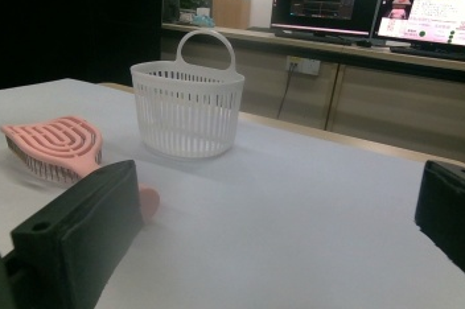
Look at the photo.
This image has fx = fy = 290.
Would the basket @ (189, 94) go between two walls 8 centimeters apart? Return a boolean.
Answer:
false
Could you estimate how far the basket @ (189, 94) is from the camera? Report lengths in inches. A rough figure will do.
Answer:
12 inches
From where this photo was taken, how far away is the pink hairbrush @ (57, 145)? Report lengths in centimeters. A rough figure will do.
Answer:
28 centimeters
